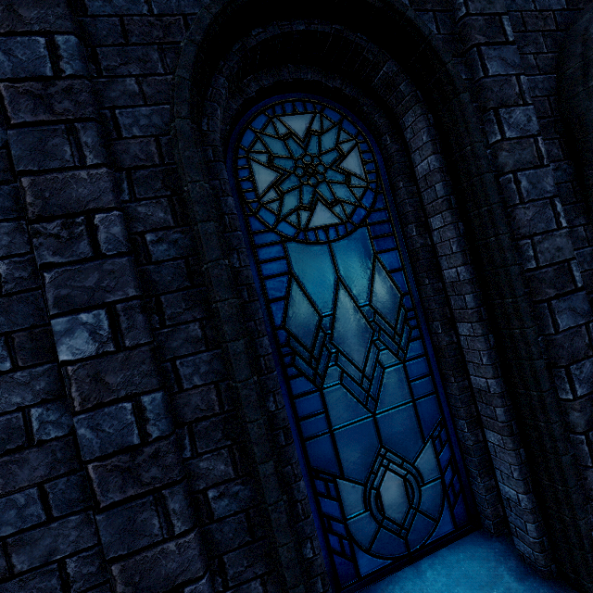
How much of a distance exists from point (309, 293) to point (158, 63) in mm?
1688

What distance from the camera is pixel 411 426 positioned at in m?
2.33

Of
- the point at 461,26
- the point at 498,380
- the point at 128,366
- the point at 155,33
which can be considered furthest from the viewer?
the point at 461,26

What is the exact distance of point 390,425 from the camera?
2.29 meters

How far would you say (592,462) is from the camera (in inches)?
83.0

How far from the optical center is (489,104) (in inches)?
85.8

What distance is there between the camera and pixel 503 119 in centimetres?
219

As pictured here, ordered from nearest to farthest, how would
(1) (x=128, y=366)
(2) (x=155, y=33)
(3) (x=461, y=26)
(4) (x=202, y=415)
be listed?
1. (1) (x=128, y=366)
2. (4) (x=202, y=415)
3. (2) (x=155, y=33)
4. (3) (x=461, y=26)

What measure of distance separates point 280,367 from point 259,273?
695mm

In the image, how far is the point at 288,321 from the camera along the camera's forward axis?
7.16 feet

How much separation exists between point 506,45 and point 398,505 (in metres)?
3.59

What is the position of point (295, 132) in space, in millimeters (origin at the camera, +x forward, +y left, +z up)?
(2316, 11, 1278)

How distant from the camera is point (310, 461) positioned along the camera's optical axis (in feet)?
7.01

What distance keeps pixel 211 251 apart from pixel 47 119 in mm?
1105

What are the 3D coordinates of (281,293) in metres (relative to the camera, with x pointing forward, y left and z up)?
(2.19, 0.11, 0.02)

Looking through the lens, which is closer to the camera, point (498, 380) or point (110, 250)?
point (110, 250)

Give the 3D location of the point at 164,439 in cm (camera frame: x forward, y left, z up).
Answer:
(152, 68, -73)

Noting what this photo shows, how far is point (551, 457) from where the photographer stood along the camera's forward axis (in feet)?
6.03

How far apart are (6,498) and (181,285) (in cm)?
128

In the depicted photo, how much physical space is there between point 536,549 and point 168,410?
101 inches

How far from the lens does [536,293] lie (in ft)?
7.11

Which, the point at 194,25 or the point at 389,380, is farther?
the point at 389,380

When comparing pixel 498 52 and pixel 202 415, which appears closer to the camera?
pixel 202 415
